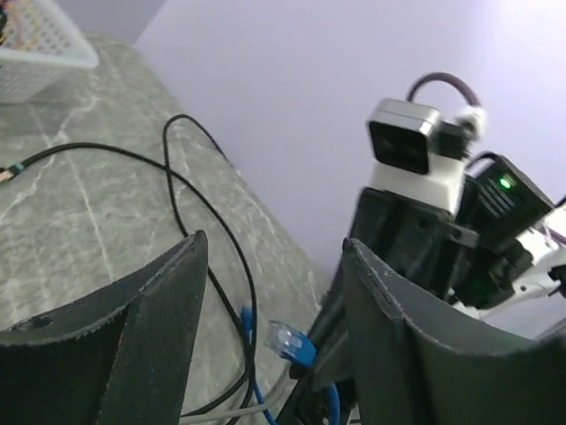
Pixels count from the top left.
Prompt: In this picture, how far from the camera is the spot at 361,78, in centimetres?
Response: 80.2 cm.

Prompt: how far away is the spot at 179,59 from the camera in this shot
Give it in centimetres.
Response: 92.6 cm.

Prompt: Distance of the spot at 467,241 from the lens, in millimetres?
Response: 261 mm.

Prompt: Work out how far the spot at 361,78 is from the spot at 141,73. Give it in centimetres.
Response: 43.1 cm.

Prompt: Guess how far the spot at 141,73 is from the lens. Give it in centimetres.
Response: 86.2 cm.

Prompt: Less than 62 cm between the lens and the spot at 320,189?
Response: No.

